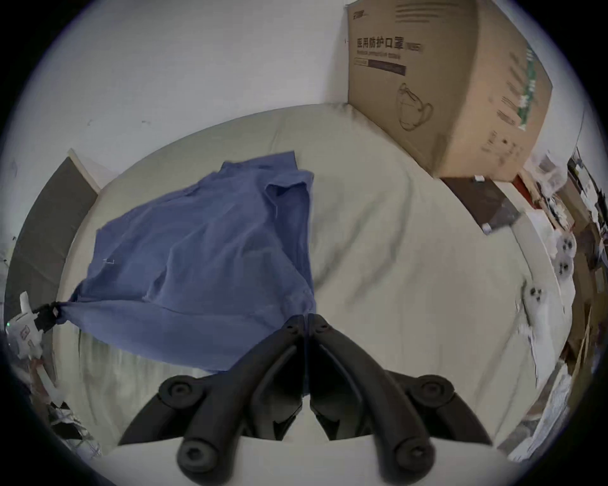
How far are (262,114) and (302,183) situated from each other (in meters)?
0.535

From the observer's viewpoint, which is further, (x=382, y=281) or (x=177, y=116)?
(x=177, y=116)

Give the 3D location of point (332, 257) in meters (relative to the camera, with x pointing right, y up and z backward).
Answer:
(0.037, -0.018, -0.234)

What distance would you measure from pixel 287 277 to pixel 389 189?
0.792 ft

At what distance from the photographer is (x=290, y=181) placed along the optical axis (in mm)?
298

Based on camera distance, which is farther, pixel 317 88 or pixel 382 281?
pixel 317 88

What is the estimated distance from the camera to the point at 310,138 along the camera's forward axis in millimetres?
420

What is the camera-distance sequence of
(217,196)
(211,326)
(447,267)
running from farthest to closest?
(217,196) → (447,267) → (211,326)

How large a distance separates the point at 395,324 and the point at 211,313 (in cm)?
22.0

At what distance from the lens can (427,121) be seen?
280mm

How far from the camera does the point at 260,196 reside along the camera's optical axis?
0.939ft

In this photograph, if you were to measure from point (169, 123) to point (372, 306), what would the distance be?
97.8 cm

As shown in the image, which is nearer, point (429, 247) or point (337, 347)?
point (337, 347)

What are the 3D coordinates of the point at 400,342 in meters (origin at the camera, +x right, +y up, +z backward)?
(0.111, -0.115, -0.168)

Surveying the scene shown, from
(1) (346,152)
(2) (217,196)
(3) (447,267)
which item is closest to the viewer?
(3) (447,267)

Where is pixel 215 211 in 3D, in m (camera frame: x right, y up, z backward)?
(-0.152, 0.055, -0.282)

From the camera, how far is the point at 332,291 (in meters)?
0.210

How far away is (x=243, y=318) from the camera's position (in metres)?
0.183

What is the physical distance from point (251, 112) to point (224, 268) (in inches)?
28.75

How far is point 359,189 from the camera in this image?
0.300 m

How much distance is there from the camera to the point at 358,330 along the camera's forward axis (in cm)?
18.2

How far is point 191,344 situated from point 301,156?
39.7cm

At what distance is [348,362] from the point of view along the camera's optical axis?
61 millimetres
